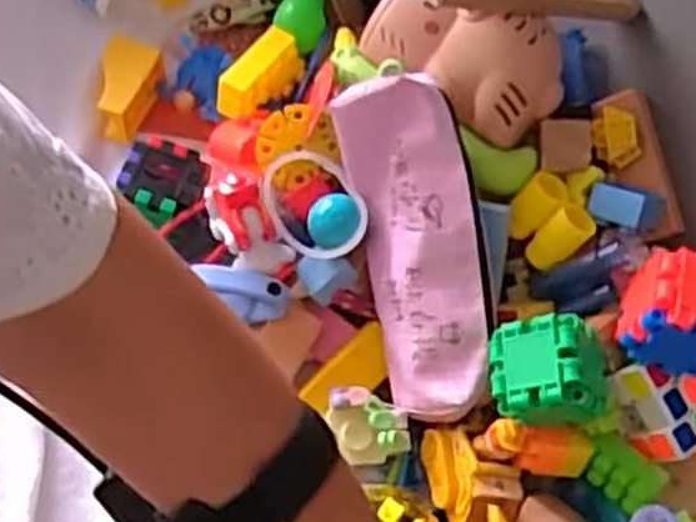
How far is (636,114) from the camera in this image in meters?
0.560

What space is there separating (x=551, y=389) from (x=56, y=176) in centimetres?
28.4

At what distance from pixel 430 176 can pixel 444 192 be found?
0.012 m

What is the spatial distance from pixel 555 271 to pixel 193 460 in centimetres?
27.6

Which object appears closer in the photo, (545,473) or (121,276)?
(121,276)

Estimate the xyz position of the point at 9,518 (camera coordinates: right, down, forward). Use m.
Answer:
(-0.188, 0.144, 0.531)

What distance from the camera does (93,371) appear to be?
0.337m

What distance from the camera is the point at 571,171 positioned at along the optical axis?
22.14 inches

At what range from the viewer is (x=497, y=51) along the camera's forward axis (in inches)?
21.20

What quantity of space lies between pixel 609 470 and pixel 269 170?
10.37 inches

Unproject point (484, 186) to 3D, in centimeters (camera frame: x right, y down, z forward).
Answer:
(7.8, -4.3, 55.9)

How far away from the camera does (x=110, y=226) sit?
32.2 centimetres

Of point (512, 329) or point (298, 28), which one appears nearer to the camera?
point (512, 329)

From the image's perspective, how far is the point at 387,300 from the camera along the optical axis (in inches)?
21.99

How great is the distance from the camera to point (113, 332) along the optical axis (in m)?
0.330

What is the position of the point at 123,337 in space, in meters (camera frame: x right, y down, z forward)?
(-0.078, 0.027, 0.331)

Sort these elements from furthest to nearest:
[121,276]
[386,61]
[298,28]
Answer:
[298,28] → [386,61] → [121,276]

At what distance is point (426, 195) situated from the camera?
1.761 ft

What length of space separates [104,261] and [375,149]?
0.805 ft

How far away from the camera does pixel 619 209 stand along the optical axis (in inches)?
21.43

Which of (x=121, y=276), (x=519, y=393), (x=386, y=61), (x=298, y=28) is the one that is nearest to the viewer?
(x=121, y=276)

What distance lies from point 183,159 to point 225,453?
0.292 metres

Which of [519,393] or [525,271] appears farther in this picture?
[525,271]
